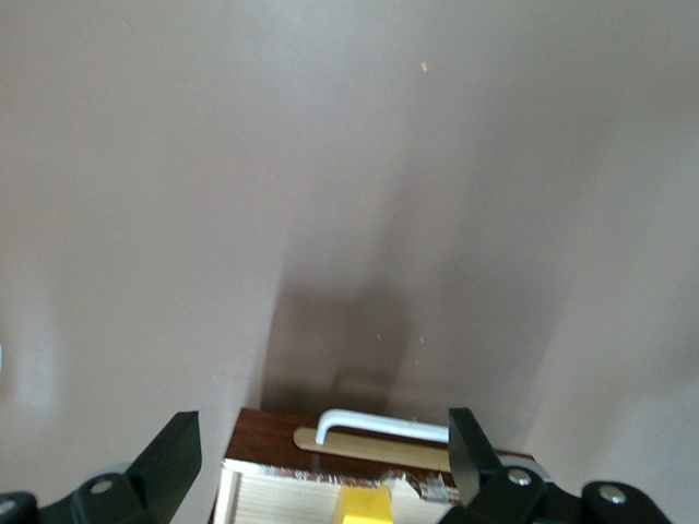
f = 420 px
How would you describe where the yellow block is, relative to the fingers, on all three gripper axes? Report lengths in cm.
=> right by 2, down by 21 and forward by 23
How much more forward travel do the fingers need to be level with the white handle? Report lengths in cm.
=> 22
